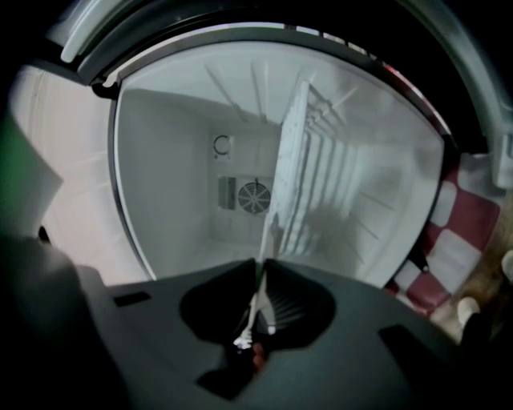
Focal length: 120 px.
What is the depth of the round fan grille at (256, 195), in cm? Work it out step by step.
Actual span ≈ 7.9 cm
Endpoints: (243, 209), (265, 187)
Apparent span = √((265 - 243)² + (209 - 187)²) = 31 px
Distance = focal length · actual span / apparent span = 120 · 7.9 / 31 = 30.6 cm
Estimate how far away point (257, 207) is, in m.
0.300
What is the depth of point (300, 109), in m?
0.099
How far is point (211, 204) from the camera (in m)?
0.318
